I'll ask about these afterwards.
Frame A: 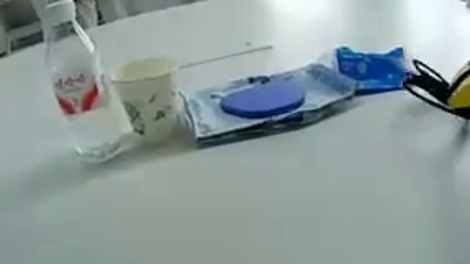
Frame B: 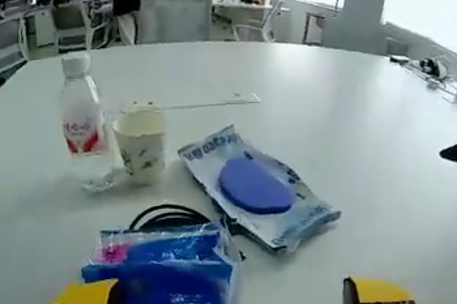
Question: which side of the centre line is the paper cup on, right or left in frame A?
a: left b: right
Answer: a

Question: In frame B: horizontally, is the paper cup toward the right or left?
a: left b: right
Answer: a

